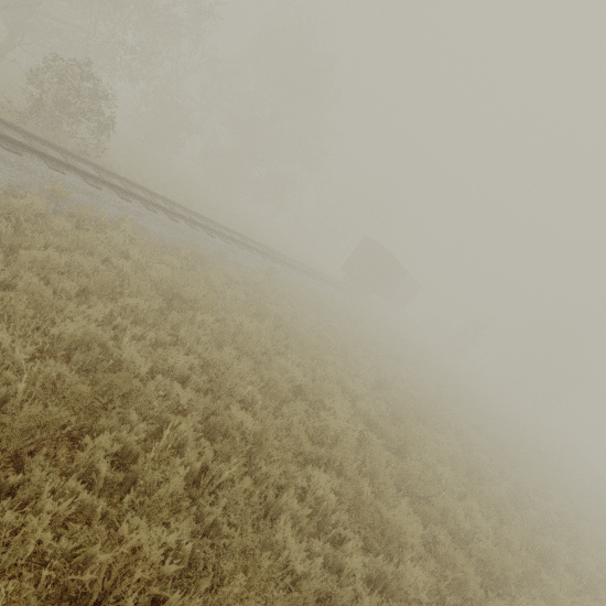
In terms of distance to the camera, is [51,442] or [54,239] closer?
[51,442]

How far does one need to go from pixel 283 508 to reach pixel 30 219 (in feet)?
24.0

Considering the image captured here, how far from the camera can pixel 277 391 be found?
734 centimetres

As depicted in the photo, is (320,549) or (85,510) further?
(320,549)

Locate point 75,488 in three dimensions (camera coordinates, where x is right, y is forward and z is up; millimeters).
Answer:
(-2140, 3469, -1740)

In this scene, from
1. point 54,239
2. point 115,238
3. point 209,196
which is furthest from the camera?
point 209,196

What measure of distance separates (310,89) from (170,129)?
13223mm

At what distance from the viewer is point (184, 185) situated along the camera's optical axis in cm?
2612

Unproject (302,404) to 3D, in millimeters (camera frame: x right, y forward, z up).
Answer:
(-2, 7799, -2199)

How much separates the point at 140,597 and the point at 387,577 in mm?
3265

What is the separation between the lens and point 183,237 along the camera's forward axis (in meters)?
12.2

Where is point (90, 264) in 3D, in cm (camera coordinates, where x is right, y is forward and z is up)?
(-392, 660, 72)

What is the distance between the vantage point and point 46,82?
1170 cm

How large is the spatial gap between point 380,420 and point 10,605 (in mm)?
7458

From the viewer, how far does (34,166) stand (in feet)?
28.1

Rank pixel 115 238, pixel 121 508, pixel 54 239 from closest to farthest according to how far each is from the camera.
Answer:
pixel 121 508 → pixel 54 239 → pixel 115 238

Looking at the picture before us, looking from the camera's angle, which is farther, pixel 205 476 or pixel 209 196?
pixel 209 196
